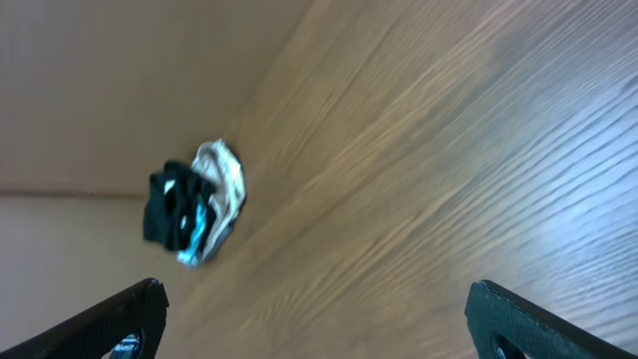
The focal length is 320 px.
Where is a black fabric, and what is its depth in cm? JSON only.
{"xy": [171, 205], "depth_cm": 78.4}
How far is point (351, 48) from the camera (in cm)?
57.0
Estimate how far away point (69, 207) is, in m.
0.98
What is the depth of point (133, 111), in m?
0.80
